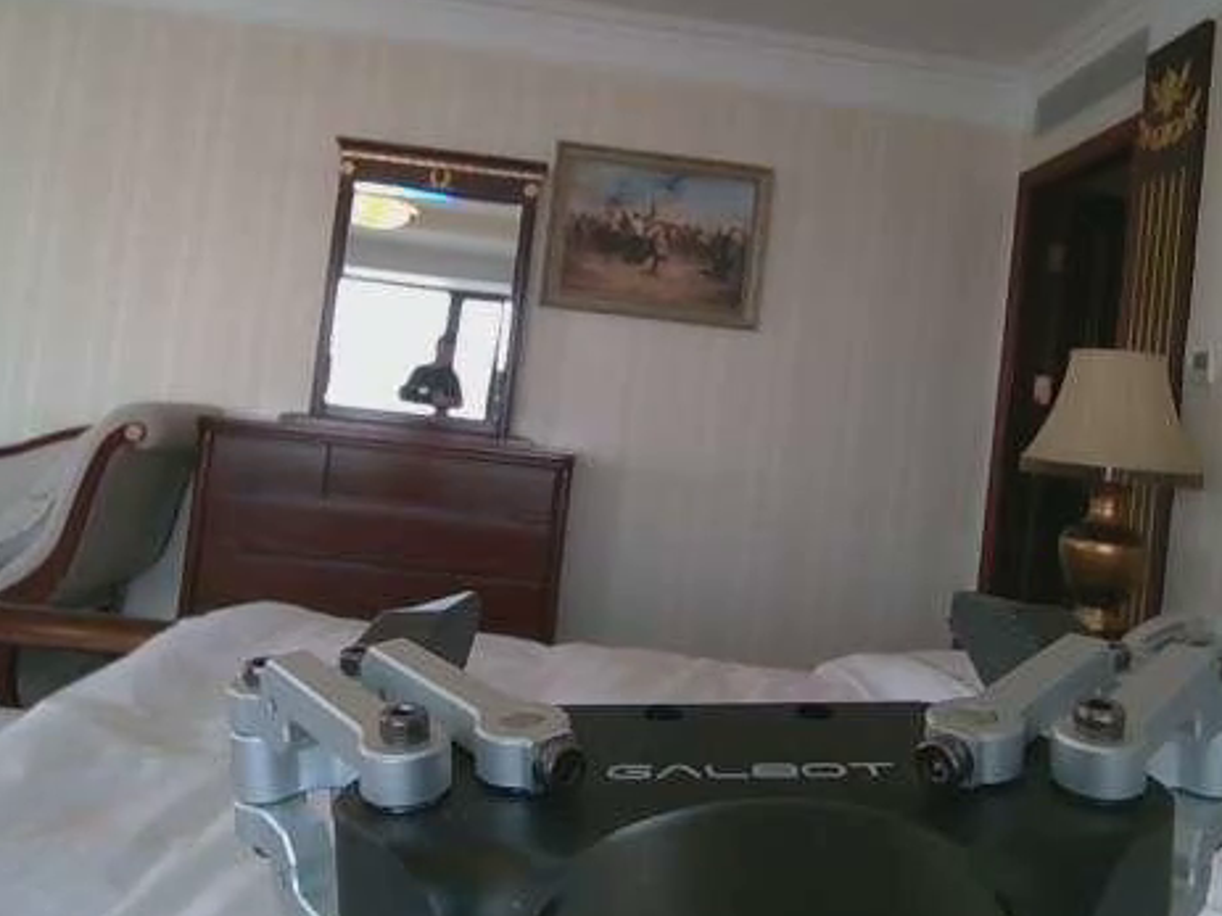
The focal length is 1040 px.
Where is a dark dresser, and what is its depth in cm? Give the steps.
Location: (378, 523)
Edge pixels: (190, 508), (564, 537)
Apparent size = sqrt((564 - 190)**2 + (537 - 508)**2) = 375 px
Actual size ~ 113.2 cm
Depth = focal length * actual size / apparent size = 1040 * 113.2 / 375 = 313.9 cm
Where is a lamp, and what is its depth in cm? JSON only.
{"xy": [1104, 479], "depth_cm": 257.9}
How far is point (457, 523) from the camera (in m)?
3.213
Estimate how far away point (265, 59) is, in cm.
363.9
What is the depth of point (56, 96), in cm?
355.8
